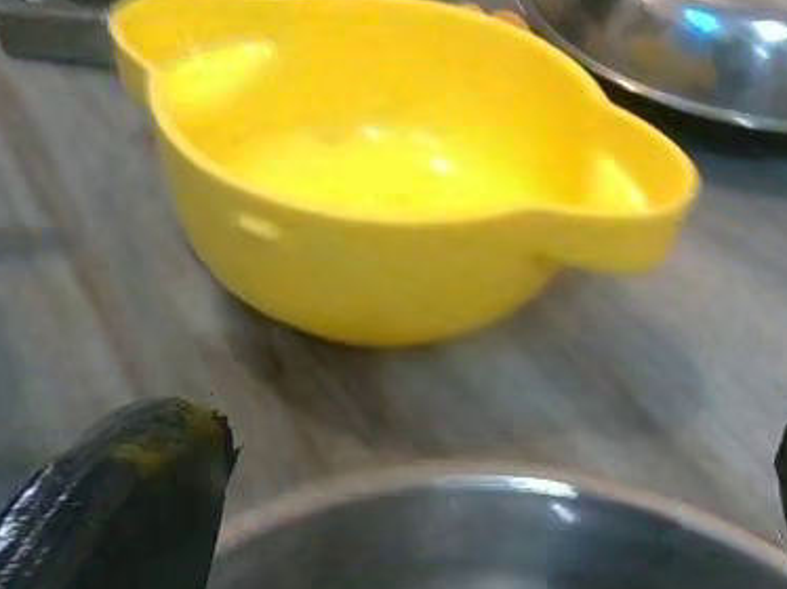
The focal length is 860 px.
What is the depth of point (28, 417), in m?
0.191
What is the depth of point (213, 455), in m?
0.092
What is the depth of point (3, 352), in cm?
20.4
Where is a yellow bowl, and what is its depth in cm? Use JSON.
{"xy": [392, 163], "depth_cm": 25.0}
